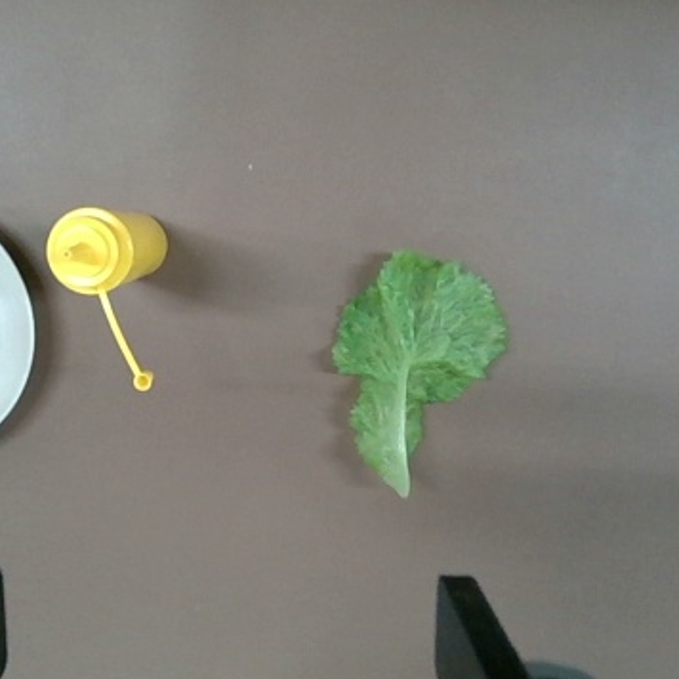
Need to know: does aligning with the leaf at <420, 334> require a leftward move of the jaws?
no
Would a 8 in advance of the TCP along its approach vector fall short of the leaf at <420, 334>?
yes
